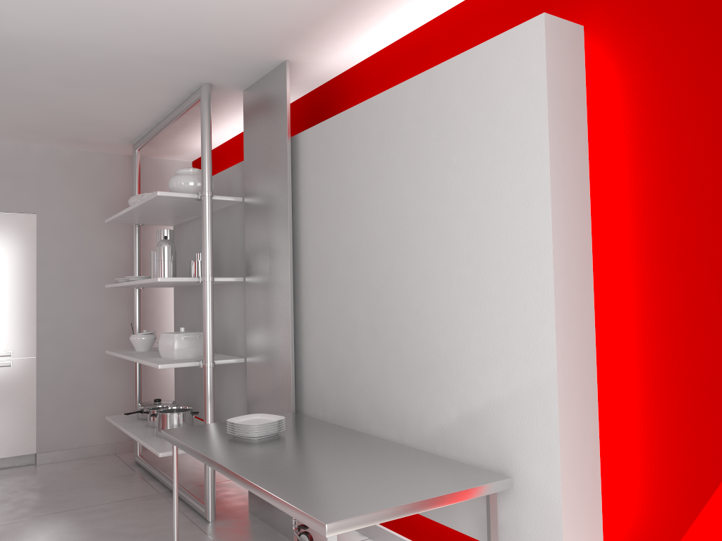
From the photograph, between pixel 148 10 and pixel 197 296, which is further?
pixel 197 296

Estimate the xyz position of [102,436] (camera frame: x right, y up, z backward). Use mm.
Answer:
(-2198, -1412, -5319)

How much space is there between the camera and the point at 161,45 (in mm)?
3198

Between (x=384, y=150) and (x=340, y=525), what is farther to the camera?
(x=384, y=150)

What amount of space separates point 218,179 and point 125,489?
2247 millimetres

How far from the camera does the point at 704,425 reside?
1888mm

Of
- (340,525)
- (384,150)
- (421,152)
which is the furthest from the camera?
(384,150)

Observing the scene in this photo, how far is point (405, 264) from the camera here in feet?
8.66

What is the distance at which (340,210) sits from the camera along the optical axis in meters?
3.08

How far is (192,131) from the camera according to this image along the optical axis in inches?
190

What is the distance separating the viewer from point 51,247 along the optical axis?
17.0ft

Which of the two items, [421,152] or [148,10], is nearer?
[421,152]

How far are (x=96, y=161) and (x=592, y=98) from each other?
4454mm

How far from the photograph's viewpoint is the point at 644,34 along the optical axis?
2061 mm

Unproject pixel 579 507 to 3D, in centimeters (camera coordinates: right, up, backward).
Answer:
(70, -76, -201)

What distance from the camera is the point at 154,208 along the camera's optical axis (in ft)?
13.7

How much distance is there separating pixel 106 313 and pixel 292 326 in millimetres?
2719

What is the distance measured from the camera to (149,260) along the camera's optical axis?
5.60 meters

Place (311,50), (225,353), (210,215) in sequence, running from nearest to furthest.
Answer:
(311,50), (210,215), (225,353)

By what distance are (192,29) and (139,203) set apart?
1.39 meters

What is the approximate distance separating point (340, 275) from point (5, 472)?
139 inches

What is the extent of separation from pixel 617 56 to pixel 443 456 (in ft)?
5.20

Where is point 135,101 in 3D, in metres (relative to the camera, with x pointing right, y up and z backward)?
(-1.47, 1.10, -4.09)
